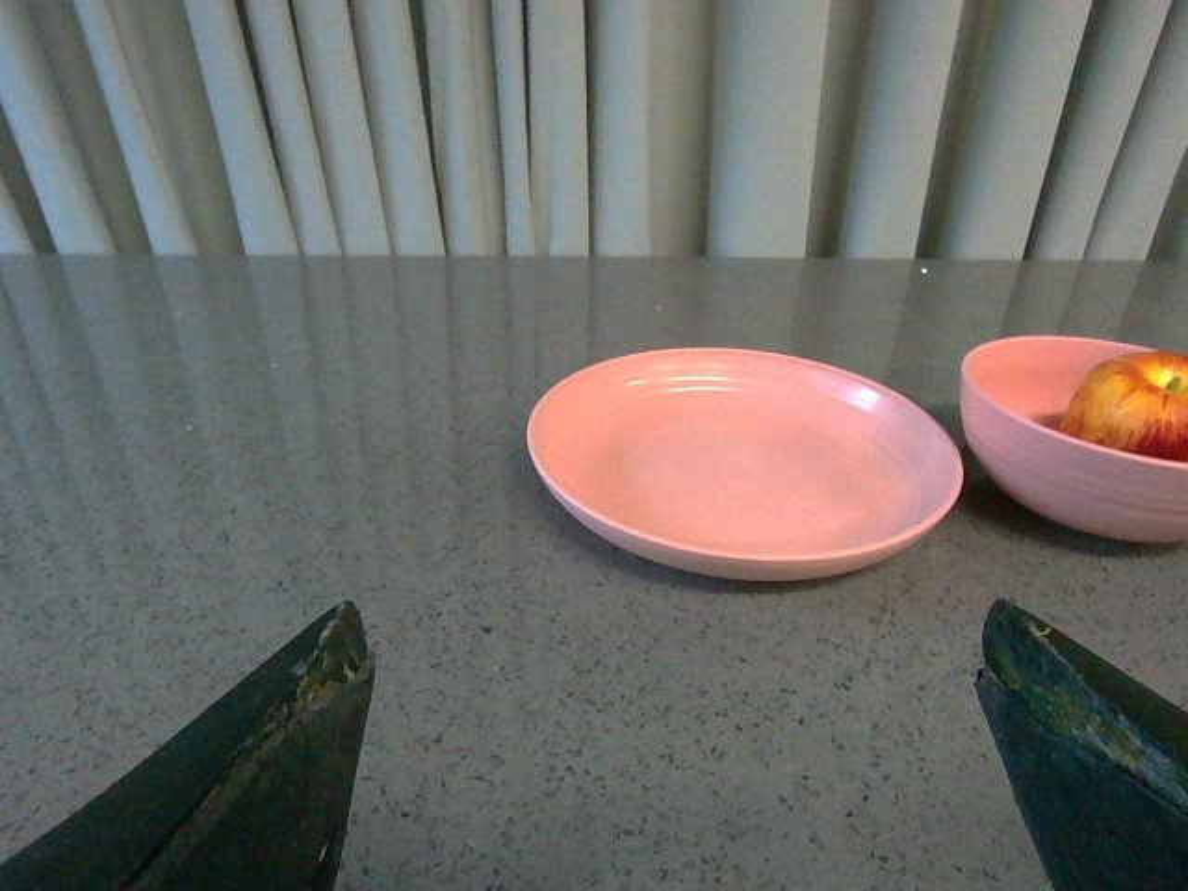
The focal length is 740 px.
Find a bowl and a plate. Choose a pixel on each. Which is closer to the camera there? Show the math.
Bowl: at (1077, 474), depth ≈ 27.9 cm
Plate: at (741, 466), depth ≈ 35.8 cm
Comparison: 27.9 < 35.8
Answer: bowl
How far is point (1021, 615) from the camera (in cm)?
9.3
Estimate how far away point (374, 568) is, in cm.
29.5
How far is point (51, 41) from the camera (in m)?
0.628
